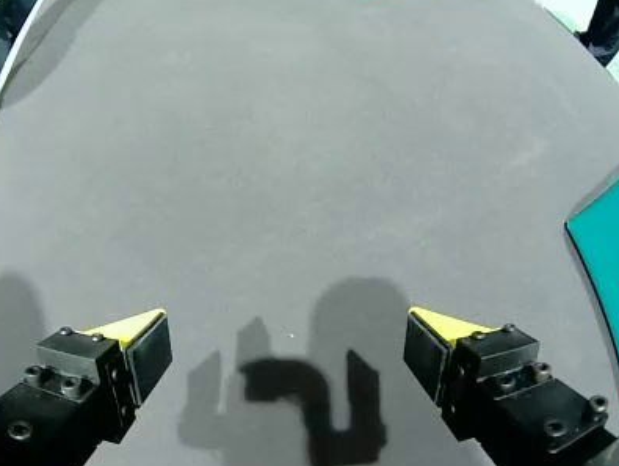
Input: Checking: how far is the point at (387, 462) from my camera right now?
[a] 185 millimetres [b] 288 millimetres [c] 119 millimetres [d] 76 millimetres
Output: a
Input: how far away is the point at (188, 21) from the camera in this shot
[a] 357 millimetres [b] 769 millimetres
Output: a
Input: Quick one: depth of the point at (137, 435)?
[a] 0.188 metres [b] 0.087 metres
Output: a
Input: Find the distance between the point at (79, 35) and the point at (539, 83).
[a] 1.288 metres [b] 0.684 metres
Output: b
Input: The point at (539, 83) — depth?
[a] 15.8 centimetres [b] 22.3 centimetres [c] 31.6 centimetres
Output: c
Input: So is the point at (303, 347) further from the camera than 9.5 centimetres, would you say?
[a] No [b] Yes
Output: b
